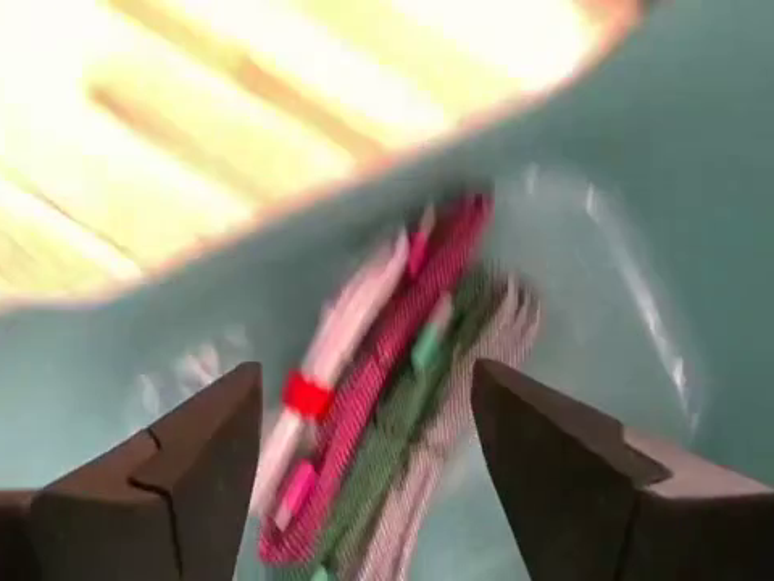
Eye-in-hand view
The hand-frame displacement from the fingertips to the bin at <649, 171> is 0.14 m right, 0.02 m up and 0.15 m forward.
